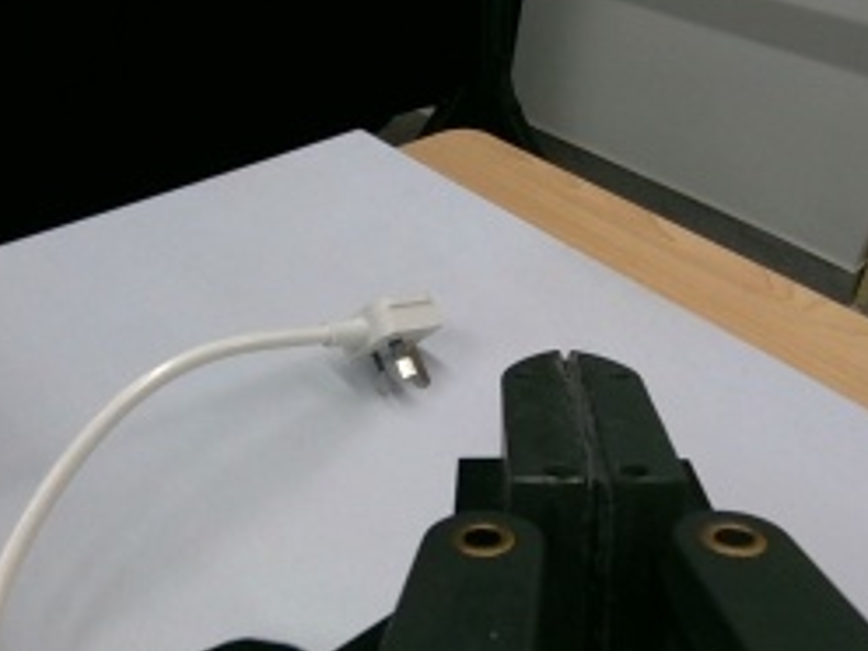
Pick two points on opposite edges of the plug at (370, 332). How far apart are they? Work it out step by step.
Actual span ≈ 3.5 cm
Edges: (337, 326), (416, 341)
Span in the image = √((416 − 337)² + (341 − 326)²) = 80 px
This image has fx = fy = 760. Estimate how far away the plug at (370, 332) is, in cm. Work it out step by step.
Depth = focal length × actual span / span in the image = 760 × 3.5 / 80 = 33.2 cm
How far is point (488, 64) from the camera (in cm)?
150.3
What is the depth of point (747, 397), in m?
0.331
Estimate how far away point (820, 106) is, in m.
1.345
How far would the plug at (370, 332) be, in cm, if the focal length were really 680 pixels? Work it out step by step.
Depth = focal length × actual span / span in the image = 680 × 3.5 / 80 = 29.8 cm
